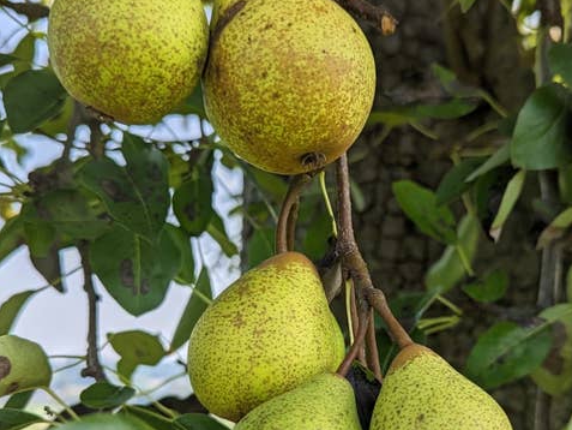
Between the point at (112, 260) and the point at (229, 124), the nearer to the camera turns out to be the point at (229, 124).
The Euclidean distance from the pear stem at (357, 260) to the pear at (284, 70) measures 3.3 inches.
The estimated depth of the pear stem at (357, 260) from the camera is 22.9 inches.
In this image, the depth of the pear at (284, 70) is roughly 21.4 inches.
